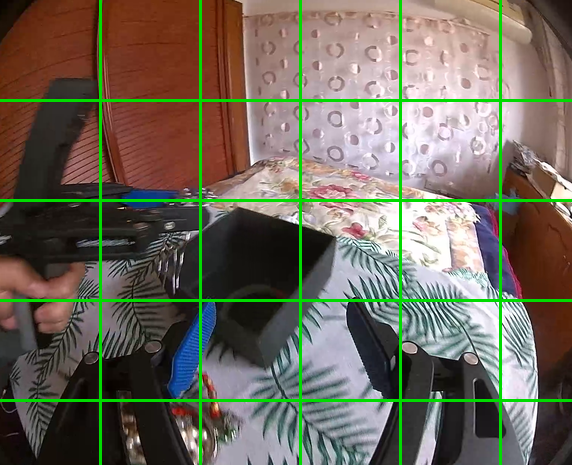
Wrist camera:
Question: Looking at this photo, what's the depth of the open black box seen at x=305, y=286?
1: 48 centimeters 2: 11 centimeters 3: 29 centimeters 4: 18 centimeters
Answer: 4

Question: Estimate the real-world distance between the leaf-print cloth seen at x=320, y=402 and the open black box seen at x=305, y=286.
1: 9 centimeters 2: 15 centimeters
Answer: 1

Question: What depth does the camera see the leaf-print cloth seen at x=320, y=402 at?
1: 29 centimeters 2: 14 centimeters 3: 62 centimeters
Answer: 2

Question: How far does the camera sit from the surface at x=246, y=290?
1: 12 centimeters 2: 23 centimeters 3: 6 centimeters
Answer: 2

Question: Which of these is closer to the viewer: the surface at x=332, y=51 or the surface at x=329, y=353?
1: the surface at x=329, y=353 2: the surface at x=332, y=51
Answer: 1

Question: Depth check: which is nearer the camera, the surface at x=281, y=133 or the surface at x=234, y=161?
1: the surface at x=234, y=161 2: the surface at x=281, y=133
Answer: 1

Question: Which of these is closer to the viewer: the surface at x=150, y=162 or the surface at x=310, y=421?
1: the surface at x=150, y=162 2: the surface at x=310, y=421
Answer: 2

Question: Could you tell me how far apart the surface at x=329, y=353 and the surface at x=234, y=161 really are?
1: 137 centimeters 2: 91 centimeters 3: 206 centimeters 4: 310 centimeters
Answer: 1

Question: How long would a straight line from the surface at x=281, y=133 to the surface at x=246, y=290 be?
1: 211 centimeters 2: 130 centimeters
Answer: 1

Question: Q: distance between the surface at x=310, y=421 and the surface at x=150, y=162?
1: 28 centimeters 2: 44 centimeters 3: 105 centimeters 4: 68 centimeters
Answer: 3

